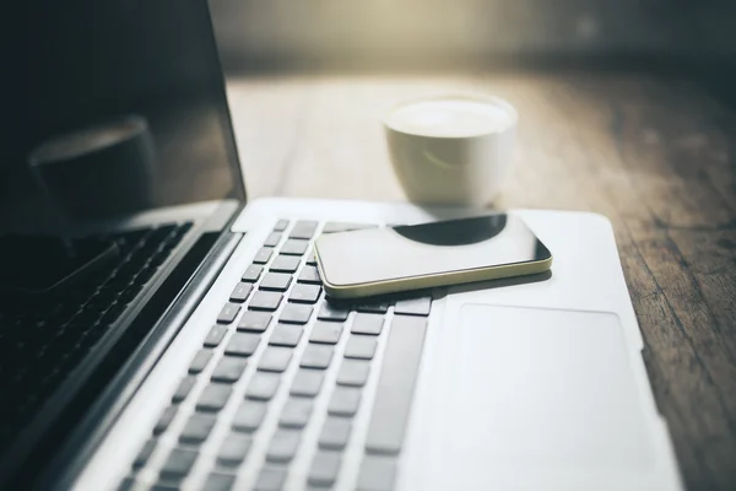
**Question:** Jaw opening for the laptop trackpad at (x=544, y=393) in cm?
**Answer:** 9.1

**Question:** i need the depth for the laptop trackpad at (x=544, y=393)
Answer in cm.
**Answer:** 38.1

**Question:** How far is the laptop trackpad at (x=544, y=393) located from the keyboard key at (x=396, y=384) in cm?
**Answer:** 6.7

